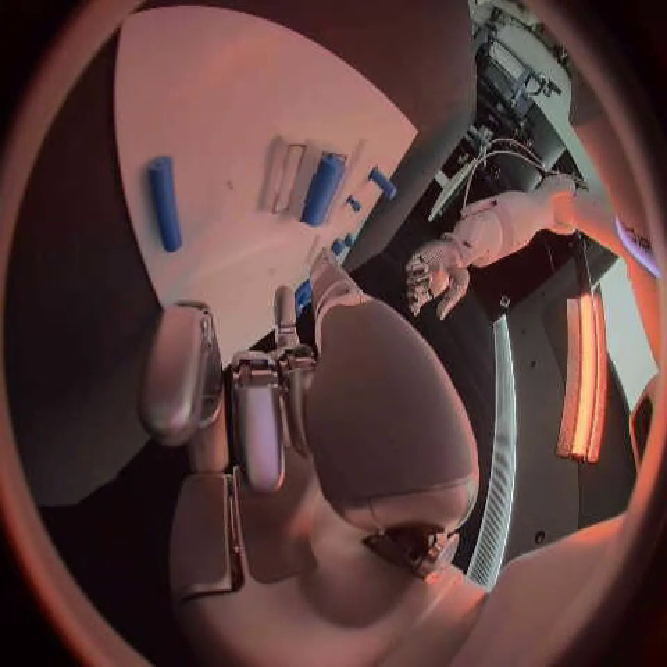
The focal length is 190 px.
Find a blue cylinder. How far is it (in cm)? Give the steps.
Location: (327, 177)
Opposite edges: (308, 222), (336, 156)
Apparent size = √((336 − 308)² + (222 − 156)²) = 72 px
Real size ≈ 6.1 cm
Distance from the camera = focal length × real size / apparent size = 190 × 6.1 / 72 = 16.1 cm
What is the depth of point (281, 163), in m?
0.125
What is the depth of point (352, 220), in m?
0.322
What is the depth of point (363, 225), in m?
0.399
